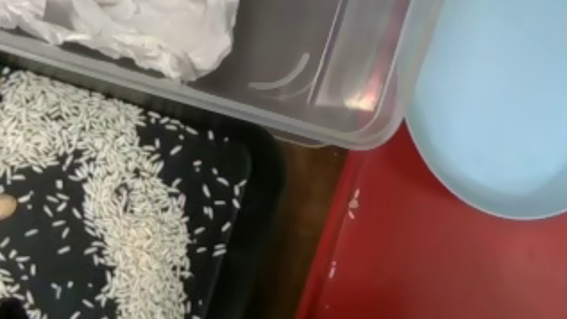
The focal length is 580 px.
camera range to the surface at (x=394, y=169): 35.1 centimetres
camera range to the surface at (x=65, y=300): 31.3 centimetres
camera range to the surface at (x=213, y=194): 32.7 centimetres
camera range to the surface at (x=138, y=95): 30.7 centimetres
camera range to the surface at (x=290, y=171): 33.8 centimetres
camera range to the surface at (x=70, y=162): 30.7 centimetres
